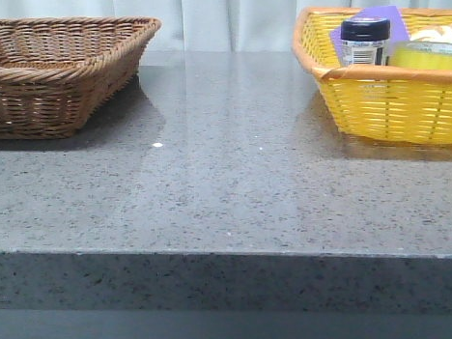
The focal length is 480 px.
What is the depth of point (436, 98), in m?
0.34
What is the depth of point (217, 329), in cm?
29.6
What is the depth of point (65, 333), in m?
0.30
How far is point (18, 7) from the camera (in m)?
0.83
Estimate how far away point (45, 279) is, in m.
0.26
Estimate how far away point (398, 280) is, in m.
0.26
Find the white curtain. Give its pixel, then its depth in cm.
(196, 3), 80.0 cm
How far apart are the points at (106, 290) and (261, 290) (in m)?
0.09
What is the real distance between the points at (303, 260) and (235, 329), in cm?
7.6
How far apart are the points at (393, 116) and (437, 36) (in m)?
0.30
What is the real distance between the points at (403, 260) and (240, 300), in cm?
9.0
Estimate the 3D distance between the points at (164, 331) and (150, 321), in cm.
1.2
